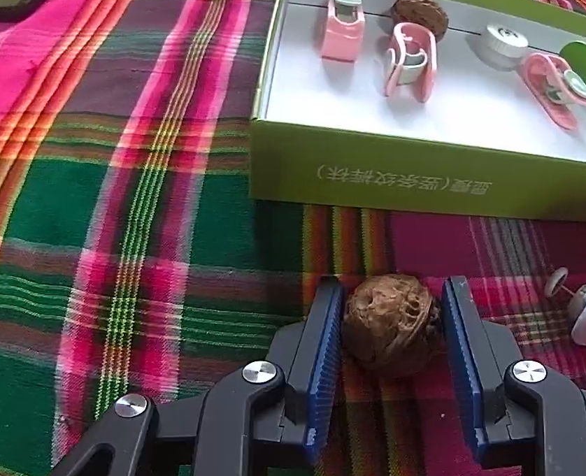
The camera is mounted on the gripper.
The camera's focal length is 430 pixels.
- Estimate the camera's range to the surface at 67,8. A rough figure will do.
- The distance between the lens and the surface at 67,8 is 21 cm.
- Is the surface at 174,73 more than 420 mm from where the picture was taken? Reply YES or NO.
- NO
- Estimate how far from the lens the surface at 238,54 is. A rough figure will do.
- From the viewpoint of this photo, the surface at 238,54 is 19 cm away.
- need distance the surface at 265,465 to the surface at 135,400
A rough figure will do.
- A straight line from the surface at 265,465 to the surface at 135,400 would be 3 cm long.
